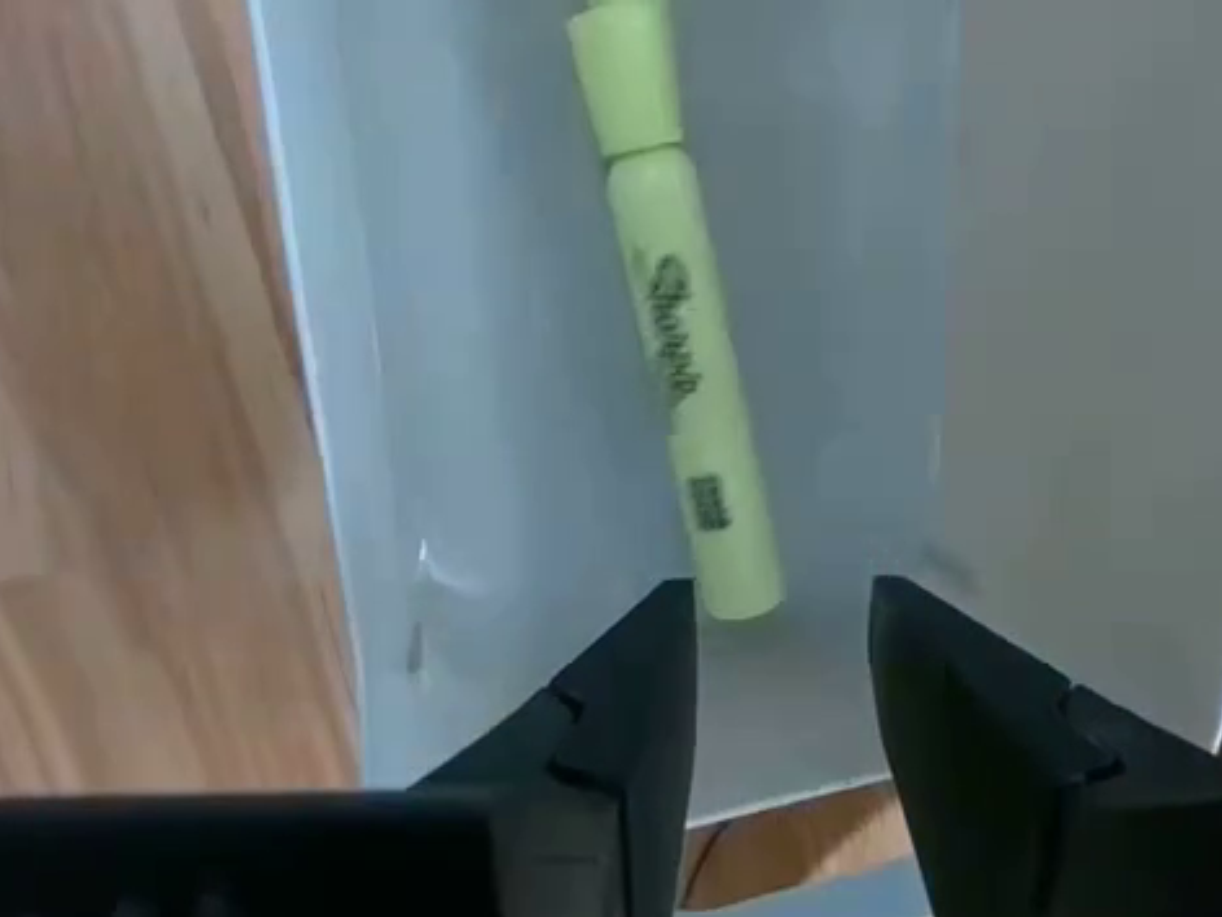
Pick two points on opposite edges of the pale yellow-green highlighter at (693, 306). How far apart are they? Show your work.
True span ≈ 1.6 cm
Edges: (638, 317), (724, 300)
Span in pixels = √((724 - 638)² + (317 - 300)²) = 88 px
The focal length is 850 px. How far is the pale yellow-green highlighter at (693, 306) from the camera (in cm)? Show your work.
Depth = focal length × true span / span in pixels = 850 × 1.6 / 88 = 15.5 cm
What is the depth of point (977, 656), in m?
0.080
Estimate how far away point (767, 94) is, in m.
0.167
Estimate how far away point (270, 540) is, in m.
0.161
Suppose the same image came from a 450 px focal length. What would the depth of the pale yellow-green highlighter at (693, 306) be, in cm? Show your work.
Depth = focal length × true span / span in pixels = 450 × 1.6 / 88 = 8.2 cm
